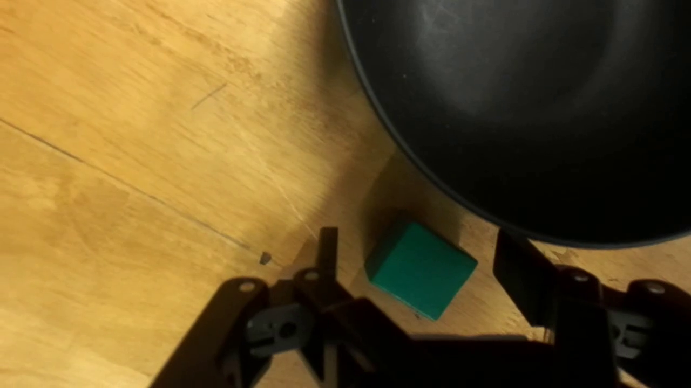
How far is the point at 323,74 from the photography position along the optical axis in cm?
17.1

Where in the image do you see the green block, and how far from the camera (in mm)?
(424, 272), 165 mm

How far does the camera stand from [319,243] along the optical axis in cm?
14.3

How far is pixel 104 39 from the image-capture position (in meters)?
0.165

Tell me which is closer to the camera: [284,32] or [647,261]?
[284,32]

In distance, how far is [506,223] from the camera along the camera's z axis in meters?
0.121

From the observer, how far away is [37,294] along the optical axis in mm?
180

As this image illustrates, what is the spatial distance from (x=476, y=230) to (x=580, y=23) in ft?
0.322

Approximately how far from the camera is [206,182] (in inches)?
6.92

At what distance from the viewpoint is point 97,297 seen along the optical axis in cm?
18.1

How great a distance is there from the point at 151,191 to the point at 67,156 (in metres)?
0.038

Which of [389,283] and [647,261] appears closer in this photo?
[389,283]

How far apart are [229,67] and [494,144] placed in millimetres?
116

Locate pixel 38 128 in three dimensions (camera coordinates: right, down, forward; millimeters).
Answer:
(-131, -29, 169)

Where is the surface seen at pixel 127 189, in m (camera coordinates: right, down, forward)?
(-0.097, -0.003, 0.175)

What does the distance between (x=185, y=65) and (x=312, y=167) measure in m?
0.069

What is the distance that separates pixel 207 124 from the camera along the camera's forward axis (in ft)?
0.564

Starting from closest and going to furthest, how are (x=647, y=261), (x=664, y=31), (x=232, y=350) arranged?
(x=232, y=350)
(x=664, y=31)
(x=647, y=261)

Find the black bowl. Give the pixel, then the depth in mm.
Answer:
(513, 108), 170 mm
